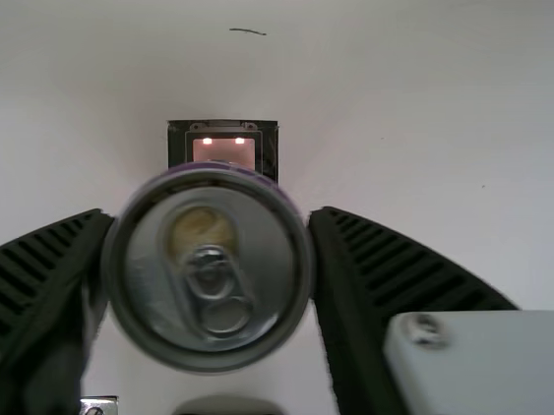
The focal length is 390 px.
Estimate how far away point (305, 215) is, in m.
0.252
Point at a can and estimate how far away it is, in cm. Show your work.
Location: (207, 257)
Edge pixels: (121, 326), (295, 210)
Span in the image = √((295 − 121)² + (326 − 210)²) = 209 px
Real span ≈ 5.6 cm
Depth = focal length × real span ÷ span in the image = 390 × 5.6 ÷ 209 = 10.4 cm
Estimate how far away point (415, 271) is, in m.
0.087
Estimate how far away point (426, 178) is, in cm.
25.3
